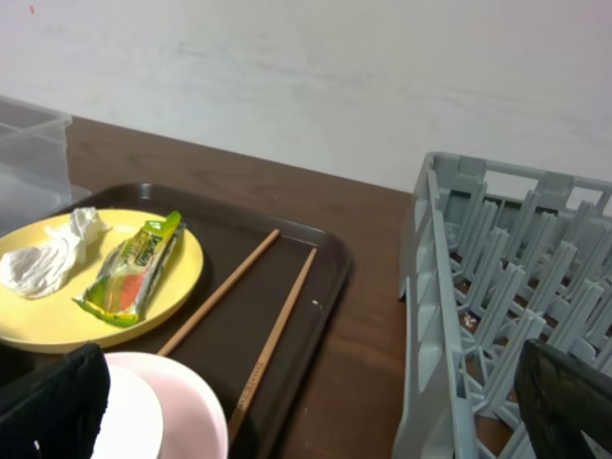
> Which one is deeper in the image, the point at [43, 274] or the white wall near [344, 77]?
white wall near [344, 77]
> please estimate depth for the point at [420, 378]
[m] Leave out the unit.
0.240
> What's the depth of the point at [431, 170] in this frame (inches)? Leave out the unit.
16.1
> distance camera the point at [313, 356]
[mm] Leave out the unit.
320
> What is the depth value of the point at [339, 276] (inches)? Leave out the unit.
15.7
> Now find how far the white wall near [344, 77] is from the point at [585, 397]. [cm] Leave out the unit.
53.6
